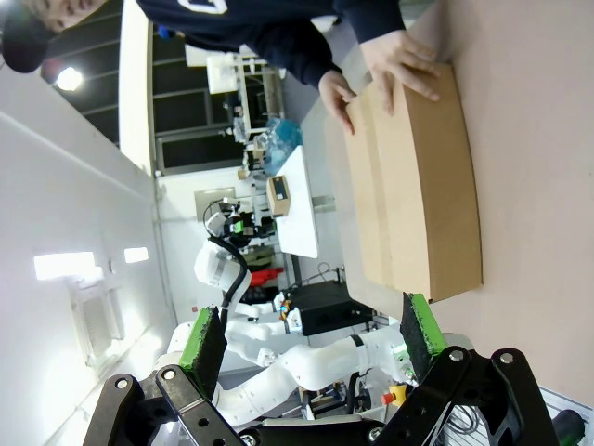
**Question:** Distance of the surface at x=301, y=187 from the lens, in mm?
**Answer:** 1757 millimeters

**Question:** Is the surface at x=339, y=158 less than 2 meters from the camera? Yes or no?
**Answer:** yes

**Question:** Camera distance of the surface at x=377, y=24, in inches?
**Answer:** 16.0 inches

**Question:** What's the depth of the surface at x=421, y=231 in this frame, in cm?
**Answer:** 44.8 centimeters

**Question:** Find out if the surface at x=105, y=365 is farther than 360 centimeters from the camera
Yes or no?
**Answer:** no

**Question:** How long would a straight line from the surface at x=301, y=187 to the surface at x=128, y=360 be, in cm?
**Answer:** 258.0 centimeters

